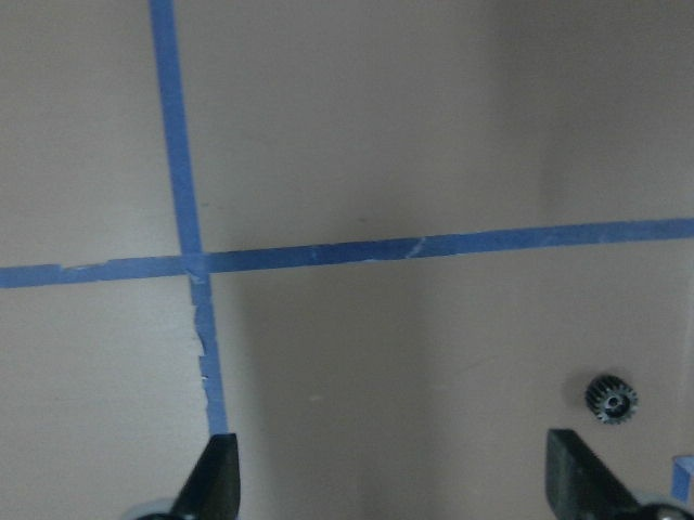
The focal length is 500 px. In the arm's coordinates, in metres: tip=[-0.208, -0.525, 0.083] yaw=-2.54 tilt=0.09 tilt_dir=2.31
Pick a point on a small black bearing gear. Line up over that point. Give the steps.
Small black bearing gear: at (611, 398)
Spot straight below the gripper: (374, 342)
Error right in the picture: about 0.117 m
Error up in the picture: about -0.031 m
Picture right, in the arm's axes = (cos(yaw), sin(yaw)) = (cos(-2.54), sin(-2.54)) = (-0.824, -0.566)
Picture up, in the arm's axes = (-sin(yaw), cos(yaw)) = (0.566, -0.824)
Move = error right * picture right + error up * picture up = 0.117 * (-0.824, -0.566) + (-0.031) * (0.566, -0.824) = (-0.114, -0.041) m
Goal = tip + move = (-0.208, -0.525) + (-0.114, -0.041) = (-0.322, -0.566) m
Length of the move = sqrt((-0.114)^2 + (-0.041)^2) = 0.121 m
Lined up before the move (within 0.02 m)? 0.121 >= 0.02, so no
